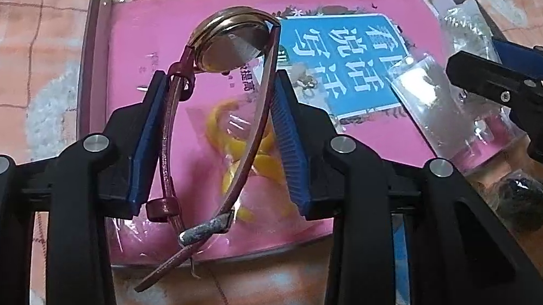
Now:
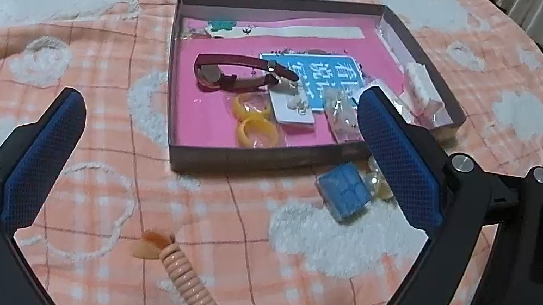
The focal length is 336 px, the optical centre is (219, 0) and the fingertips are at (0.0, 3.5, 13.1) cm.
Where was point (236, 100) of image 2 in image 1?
[214, 118]
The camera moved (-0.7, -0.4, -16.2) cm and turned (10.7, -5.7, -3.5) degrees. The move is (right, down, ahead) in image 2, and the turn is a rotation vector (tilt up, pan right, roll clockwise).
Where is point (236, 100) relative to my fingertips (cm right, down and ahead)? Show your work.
Match in image 1: (214, 118)
Lens distortion: small
With the camera's turn undone = (214, 118) rotated by (-10.7, 5.7, 3.5) degrees = (239, 195)
Disparity in y = 195 - 100 = 95 px
Pixels from centre = 195 - 0 = 195 px
Depth = (focal length · move down - pixels from centre · move ahead) / disparity = (336 · (-0.4) - 195 · (-16.2)) / 95 = (-134.4 - (-3159)) / 95 = 3024.6 / 95 = 31.8 cm
Right of the camera ≈ 1.7 cm
Down from the camera ≈ 9.8 cm
From the fingertips = (right, down, depth) - fingertips = (1.7, 9.8, 31.8) - (0.0, 3.5, 13.1) = (1.7, 6.3, 18.7) cm
Would closing now pinch that exact spot? no
